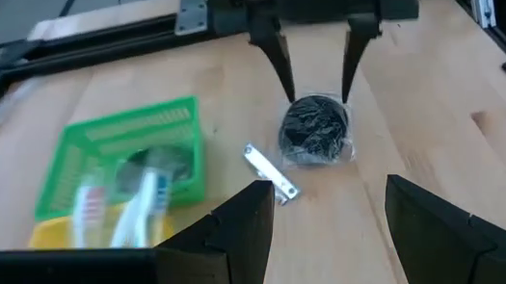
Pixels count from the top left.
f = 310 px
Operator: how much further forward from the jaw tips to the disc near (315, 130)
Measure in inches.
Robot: I'd say 9 inches.
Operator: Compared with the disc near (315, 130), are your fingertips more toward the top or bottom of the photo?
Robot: The fingertips are nearer the bottom of the photo than the disc near (315, 130).
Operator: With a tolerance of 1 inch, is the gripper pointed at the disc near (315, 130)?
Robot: no
